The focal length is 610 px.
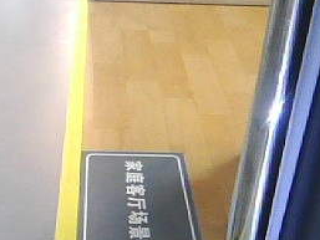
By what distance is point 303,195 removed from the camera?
51.14 inches

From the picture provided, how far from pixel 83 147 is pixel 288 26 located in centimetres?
107.1

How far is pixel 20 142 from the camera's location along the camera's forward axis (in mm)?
1866

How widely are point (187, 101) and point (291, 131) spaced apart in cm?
93.1

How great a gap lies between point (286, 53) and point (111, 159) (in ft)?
3.22

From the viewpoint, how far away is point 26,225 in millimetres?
1526

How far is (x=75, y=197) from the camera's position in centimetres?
163.6

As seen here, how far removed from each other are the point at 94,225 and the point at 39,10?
1575mm

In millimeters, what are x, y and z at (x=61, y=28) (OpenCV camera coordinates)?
(-428, -399, 2684)

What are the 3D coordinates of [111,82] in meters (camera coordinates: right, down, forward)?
(-0.179, -0.137, 2.268)

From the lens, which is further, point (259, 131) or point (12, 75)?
point (12, 75)

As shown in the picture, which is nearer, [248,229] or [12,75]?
[248,229]

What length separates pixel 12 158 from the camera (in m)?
1.79

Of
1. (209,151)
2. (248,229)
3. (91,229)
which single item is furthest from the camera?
(209,151)

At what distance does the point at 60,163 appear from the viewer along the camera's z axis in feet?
5.81

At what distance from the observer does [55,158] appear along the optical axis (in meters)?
1.80

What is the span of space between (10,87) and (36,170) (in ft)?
1.77

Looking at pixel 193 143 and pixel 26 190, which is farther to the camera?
pixel 193 143

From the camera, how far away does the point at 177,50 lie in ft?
8.43

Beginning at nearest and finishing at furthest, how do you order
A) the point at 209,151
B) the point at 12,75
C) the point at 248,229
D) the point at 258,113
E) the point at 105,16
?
the point at 258,113 < the point at 248,229 < the point at 209,151 < the point at 12,75 < the point at 105,16

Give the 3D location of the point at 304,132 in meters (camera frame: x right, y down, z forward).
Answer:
(0.295, 0.026, 1.279)

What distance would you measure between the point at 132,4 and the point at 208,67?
75.4 centimetres

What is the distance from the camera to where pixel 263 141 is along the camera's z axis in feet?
3.22
